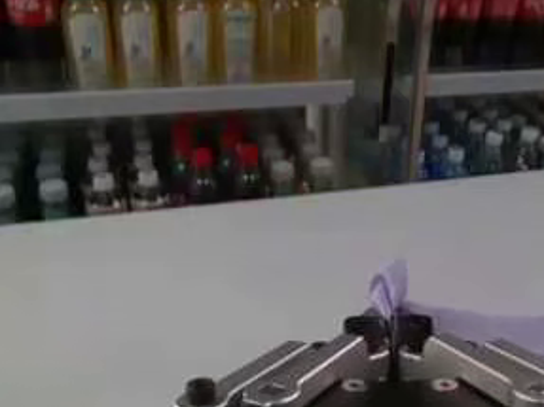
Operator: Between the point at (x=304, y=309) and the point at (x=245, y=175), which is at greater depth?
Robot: Probably the point at (x=245, y=175).
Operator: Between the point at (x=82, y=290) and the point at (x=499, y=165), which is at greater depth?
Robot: Probably the point at (x=499, y=165).
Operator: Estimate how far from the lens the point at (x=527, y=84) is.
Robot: Somewhere near 1.085 meters.
